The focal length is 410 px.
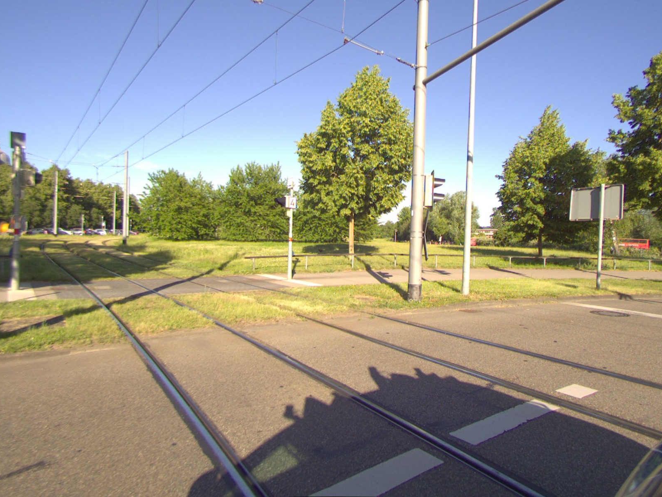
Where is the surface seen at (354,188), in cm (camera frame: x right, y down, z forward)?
(113, -271, 1930)

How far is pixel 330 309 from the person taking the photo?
8639 mm

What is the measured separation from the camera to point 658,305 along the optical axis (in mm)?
10453

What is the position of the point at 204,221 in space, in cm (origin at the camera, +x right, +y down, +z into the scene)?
(-1567, -317, 5089)

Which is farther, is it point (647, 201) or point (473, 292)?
point (647, 201)

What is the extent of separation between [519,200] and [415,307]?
19.2 meters

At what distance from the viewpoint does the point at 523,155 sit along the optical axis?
957 inches

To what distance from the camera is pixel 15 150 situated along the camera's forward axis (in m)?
10.3

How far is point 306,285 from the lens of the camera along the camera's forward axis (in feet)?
39.9

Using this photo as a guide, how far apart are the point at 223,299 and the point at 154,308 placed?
63.1 inches

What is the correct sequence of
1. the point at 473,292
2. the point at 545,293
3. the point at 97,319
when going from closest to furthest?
the point at 97,319, the point at 473,292, the point at 545,293

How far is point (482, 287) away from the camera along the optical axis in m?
12.1

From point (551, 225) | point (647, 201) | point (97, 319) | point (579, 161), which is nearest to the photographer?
point (97, 319)

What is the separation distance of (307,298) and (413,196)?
358 cm

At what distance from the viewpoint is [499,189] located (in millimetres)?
25638

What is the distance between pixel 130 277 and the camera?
13983 millimetres

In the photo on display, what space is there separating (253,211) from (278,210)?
3.23 metres

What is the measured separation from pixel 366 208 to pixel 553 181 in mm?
10676

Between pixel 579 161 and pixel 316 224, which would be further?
pixel 316 224

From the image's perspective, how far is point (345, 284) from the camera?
1298 centimetres

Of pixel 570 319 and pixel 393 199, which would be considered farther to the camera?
pixel 393 199

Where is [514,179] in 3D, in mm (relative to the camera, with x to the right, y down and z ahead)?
(10913, -3965, 24340)

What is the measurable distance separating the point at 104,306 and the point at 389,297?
21.5 feet
